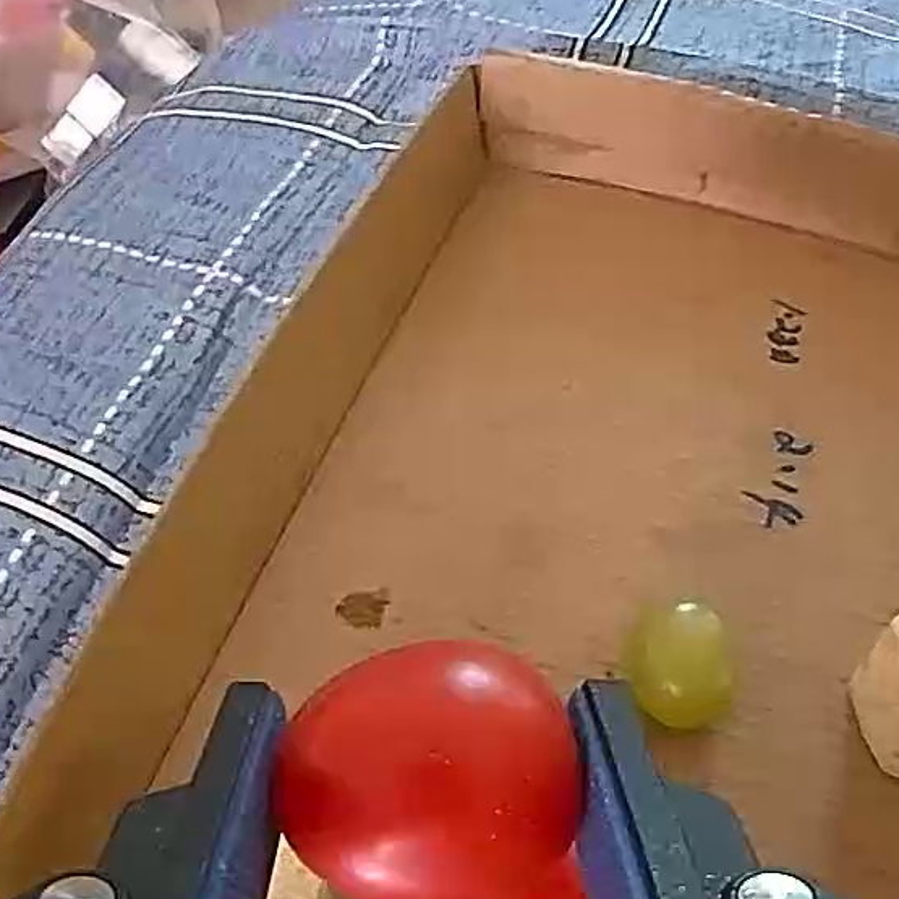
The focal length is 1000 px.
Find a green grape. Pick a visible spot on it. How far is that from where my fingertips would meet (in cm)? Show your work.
Where the fingertips would meet: pixel (420, 711), depth ≈ 13.1 cm
Green grape: pixel (674, 658), depth ≈ 17.9 cm
Forward = object depth − fingertip depth = 17.9 − 13.1 = 4.8 cm
Right of the fingertips ≈ 4.7 cm
Down from the fingertips ≈ 0.4 cm
Total distance = √(forward² + right² + down²) = √(4.8² + 4.7² + 0.4²) = 6.7 cm
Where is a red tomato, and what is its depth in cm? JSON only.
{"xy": [431, 766], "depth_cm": 9.9}
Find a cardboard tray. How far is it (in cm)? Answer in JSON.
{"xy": [530, 409], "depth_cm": 23.9}
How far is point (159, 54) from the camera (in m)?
0.707
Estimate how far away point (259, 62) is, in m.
0.337
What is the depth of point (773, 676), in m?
0.193
